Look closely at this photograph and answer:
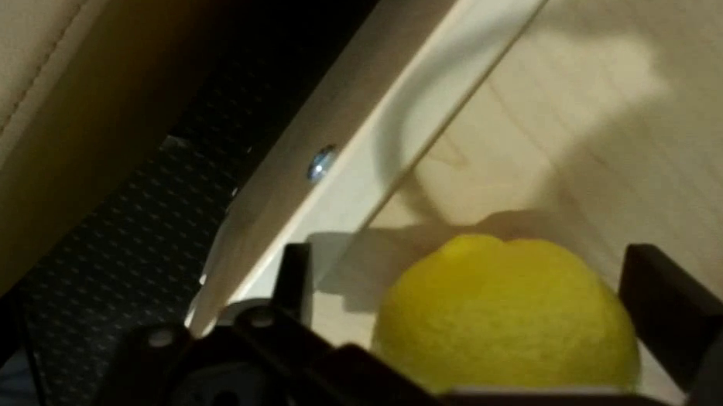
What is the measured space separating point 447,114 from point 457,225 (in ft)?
0.107

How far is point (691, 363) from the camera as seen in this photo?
0.127 metres

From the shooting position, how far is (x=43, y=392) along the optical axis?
0.972m

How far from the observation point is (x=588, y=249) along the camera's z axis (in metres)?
0.169

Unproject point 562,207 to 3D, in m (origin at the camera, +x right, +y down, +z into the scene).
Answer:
(0.058, 0.001, 0.165)

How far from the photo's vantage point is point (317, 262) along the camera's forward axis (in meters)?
0.165

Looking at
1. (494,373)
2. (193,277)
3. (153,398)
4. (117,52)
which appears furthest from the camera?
(193,277)

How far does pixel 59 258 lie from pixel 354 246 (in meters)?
0.914

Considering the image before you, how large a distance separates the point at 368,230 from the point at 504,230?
0.040 m

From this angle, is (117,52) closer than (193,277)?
Yes

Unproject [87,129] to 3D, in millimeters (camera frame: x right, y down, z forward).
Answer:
(-137, -37, 286)

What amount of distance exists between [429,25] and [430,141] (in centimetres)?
3.2

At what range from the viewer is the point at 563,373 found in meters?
0.125

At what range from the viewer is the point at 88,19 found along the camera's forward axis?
0.620ft

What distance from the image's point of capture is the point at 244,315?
0.115 metres

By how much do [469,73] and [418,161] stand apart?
0.090ft

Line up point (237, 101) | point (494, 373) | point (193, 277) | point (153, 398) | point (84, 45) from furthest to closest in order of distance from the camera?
1. point (193, 277)
2. point (237, 101)
3. point (84, 45)
4. point (494, 373)
5. point (153, 398)

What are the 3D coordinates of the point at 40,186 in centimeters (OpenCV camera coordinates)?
(-15.2, -0.8, 27.1)

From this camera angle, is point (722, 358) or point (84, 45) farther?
point (84, 45)

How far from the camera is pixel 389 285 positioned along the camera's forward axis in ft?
0.555

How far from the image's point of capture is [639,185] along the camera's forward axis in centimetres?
16.4

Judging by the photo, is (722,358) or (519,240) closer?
(722,358)
